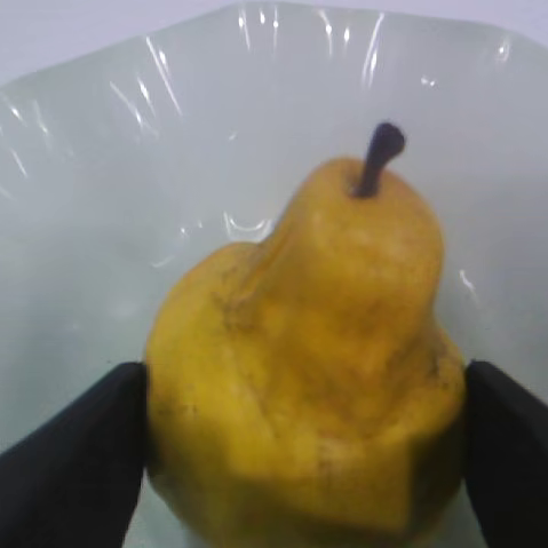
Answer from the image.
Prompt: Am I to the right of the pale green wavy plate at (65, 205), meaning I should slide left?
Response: yes

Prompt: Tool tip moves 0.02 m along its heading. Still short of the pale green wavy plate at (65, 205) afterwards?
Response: yes

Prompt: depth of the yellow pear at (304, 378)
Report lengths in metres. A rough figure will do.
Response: 0.09 m

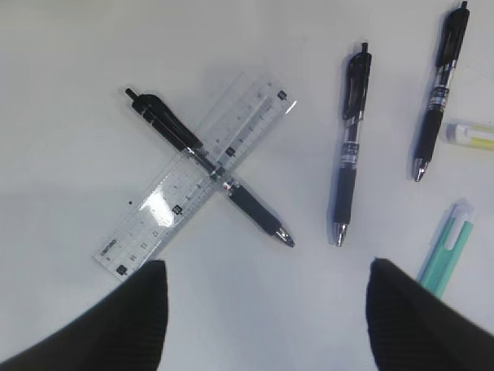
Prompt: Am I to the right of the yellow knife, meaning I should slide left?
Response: no

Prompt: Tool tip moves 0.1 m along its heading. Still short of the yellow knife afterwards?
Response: yes

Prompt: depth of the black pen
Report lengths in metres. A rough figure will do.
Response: 0.26 m

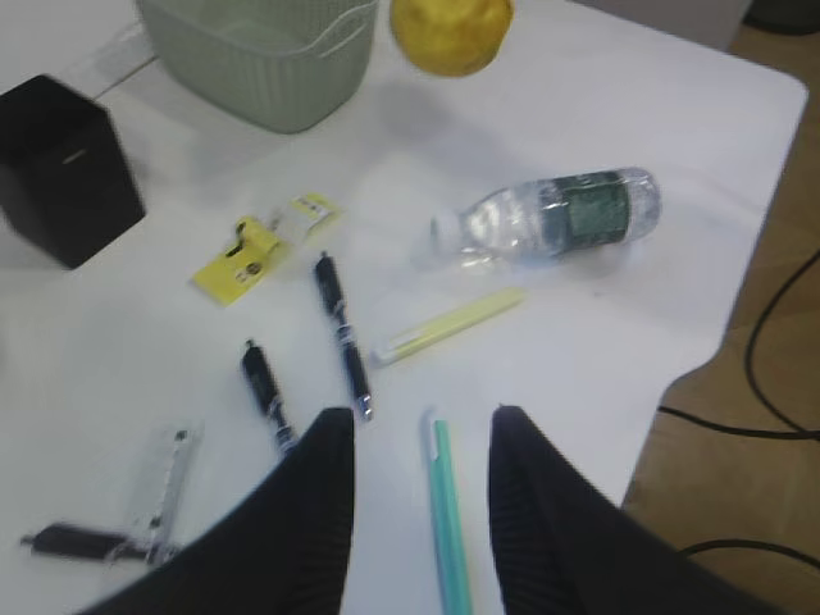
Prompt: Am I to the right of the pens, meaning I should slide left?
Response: yes

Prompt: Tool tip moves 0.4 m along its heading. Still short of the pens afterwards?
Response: no

